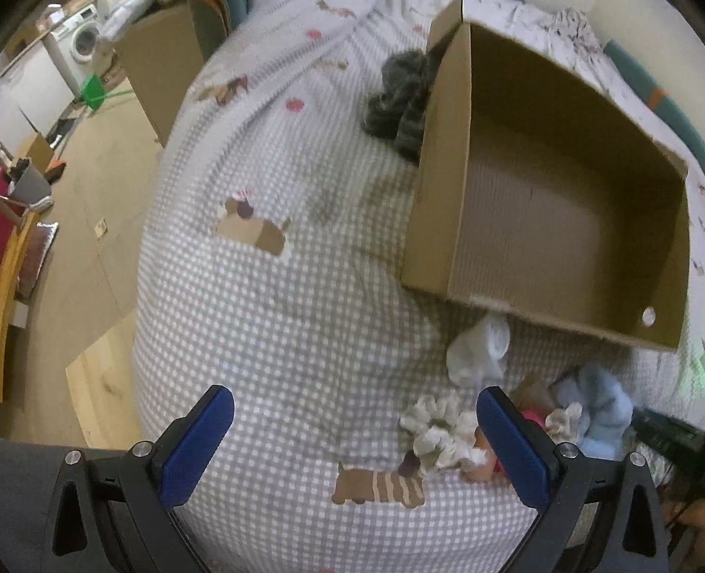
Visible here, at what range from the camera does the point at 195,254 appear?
0.207 m

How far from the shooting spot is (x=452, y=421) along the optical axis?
170 mm

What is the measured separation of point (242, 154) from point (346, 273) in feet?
0.523

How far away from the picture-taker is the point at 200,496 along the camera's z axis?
137mm

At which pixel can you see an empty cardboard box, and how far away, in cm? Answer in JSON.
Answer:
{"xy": [547, 208], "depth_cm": 22.4}

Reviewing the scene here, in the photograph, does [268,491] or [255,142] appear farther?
[255,142]

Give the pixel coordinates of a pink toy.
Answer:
(533, 415)

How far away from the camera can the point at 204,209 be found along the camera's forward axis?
22.1 cm

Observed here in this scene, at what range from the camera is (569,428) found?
13.8cm

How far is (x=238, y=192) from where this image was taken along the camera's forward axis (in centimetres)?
22.7

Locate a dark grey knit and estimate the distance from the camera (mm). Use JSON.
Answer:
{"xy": [399, 100], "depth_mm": 234}

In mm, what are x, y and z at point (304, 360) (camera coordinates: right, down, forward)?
(-33, 49, 188)

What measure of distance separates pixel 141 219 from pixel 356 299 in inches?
36.24

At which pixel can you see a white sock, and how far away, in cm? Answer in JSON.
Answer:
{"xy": [479, 352], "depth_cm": 14.4}

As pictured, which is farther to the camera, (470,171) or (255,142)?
(255,142)

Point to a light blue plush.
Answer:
(598, 406)

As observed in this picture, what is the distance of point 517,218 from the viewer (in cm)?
22.3

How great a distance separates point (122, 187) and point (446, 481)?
1.214 meters

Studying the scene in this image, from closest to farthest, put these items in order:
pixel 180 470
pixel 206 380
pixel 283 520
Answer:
pixel 180 470 < pixel 283 520 < pixel 206 380

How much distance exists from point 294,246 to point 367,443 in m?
0.148

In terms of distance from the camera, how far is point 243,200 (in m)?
0.224

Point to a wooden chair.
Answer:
[1, 283]

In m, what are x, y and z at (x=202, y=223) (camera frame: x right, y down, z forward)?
(-0.126, -0.055, 0.217)
